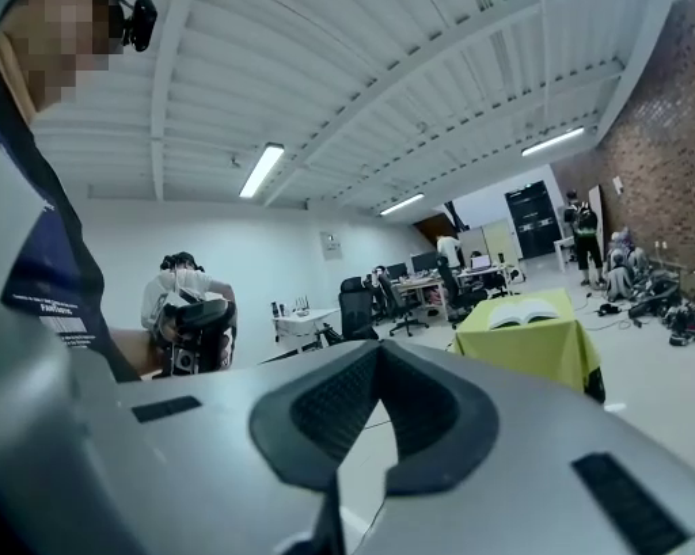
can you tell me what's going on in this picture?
it's a wide, tilted view of a workspace with a few people, desks and office chairs, an open book on a cloth-covered table, and a grey and black device close to the camera.
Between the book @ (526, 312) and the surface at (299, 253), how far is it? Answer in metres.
roughly 3.23m
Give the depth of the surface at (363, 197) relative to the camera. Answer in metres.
roughly 4.04m
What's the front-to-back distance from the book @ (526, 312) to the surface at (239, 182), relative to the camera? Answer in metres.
roughly 1.96m
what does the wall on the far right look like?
it has a brownish brick pattern.
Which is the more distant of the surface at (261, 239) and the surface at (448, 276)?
the surface at (261, 239)
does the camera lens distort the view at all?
yes, a wide fisheye-style bend
